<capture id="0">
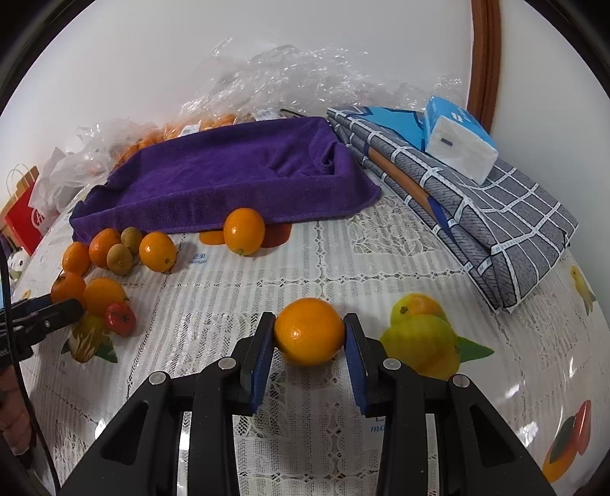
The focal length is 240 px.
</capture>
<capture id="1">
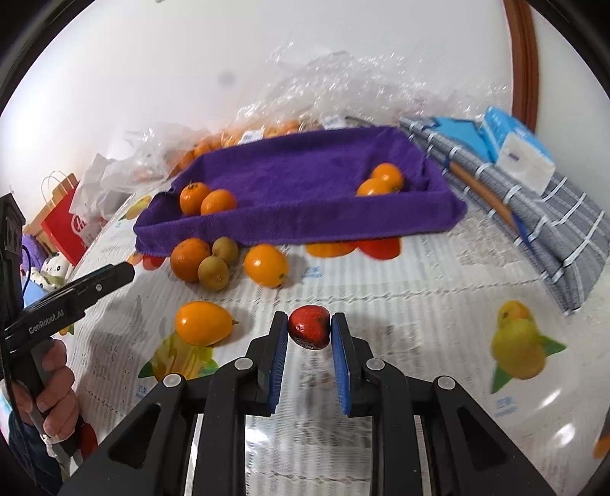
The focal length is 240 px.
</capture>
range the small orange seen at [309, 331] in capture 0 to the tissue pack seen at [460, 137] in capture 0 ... 259 mm
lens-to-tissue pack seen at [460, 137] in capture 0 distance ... 198 mm
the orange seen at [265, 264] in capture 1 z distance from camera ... 166 mm
